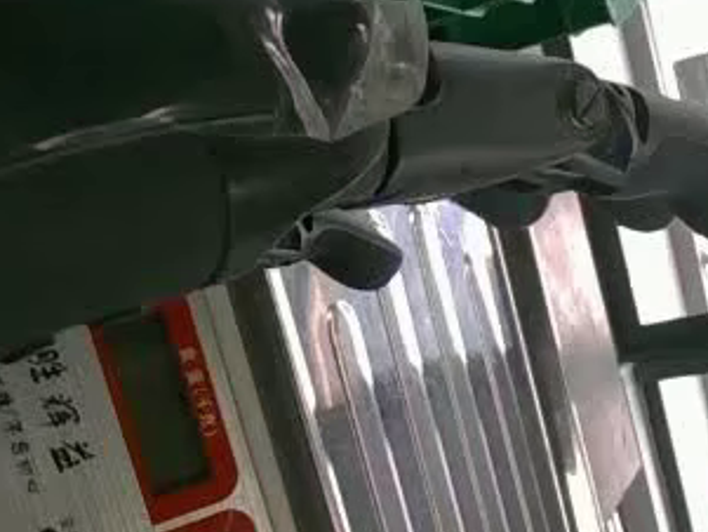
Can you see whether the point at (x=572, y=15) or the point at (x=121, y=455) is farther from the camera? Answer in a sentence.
That would be the point at (x=572, y=15).
